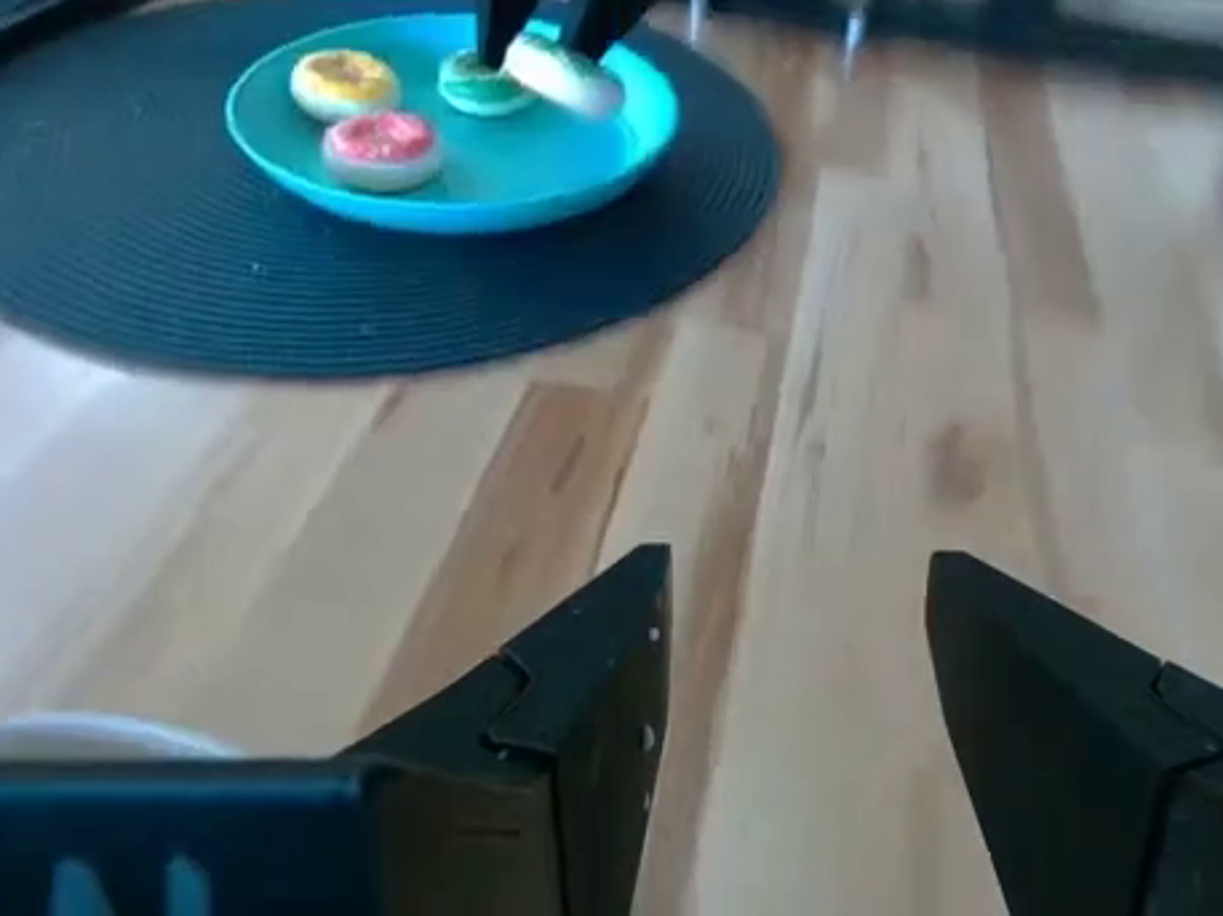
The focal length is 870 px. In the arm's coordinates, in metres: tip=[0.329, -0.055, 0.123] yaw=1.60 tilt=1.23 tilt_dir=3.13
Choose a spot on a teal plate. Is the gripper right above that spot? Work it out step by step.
Teal plate: pixel (540, 164)
Going straight down, the gripper lands: below the picture
Offset right in the picture ~ -0.100 m
Offset up in the picture ~ 0.340 m
Picture right, in the arm's axes = (cos(yaw), sin(yaw)) = (cos(1.60), sin(1.60)) = (-0.029, 1.000)
Picture up, in the arm's axes = (-sin(yaw), cos(yaw)) = (-1.000, -0.029)
Move = offset right * picture right + offset up * picture up = -0.100 * (-0.029, 1.000) + 0.340 * (-1.000, -0.029) = (-0.337, -0.110) m
Target = tip + move = (0.329, -0.055) + (-0.337, -0.110) = (-0.008, -0.165) m
Distance to move = sqrt((-0.337)**2 + (-0.110)**2) = 0.354 m
Lined up (within 0.02 m)? 0.354 >= 0.02, so no
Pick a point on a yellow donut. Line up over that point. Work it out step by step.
Yellow donut: pixel (345, 86)
Going straight down, the gripper lands: below the picture
Offset right in the picture ~ -0.200 m
Offset up in the picture ~ 0.367 m
Picture right, in the arm's axes = (cos(yaw), sin(yaw)) = (cos(1.60), sin(1.60)) = (-0.029, 1.000)
Picture up, in the arm's axes = (-sin(yaw), cos(yaw)) = (-1.000, -0.029)
Move = offset right * picture right + offset up * picture up = -0.200 * (-0.029, 1.000) + 0.367 * (-1.000, -0.029) = (-0.361, -0.211) m
Target = tip + move = (0.329, -0.055) + (-0.361, -0.211) = (-0.032, -0.266) m
Distance to move = sqrt((-0.361)**2 + (-0.211)**2) = 0.418 m
Lined up to begin with (within 0.02 m)? 0.418 >= 0.02, so no
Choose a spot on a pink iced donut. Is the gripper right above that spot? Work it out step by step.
Pink iced donut: pixel (380, 145)
Going straight down, the gripper lands: below the picture
Offset right in the picture ~ -0.166 m
Offset up in the picture ~ 0.310 m
Picture right, in the arm's axes = (cos(yaw), sin(yaw)) = (cos(1.60), sin(1.60)) = (-0.029, 1.000)
Picture up, in the arm's axes = (-sin(yaw), cos(yaw)) = (-1.000, -0.029)
Move = offset right * picture right + offset up * picture up = -0.166 * (-0.029, 1.000) + 0.310 * (-1.000, -0.029) = (-0.305, -0.175) m
Target = tip + move = (0.329, -0.055) + (-0.305, -0.175) = (0.024, -0.230) m
Distance to move = sqrt((-0.305)**2 + (-0.175)**2) = 0.352 m
Lined up (within 0.02 m)? 0.352 >= 0.02, so no
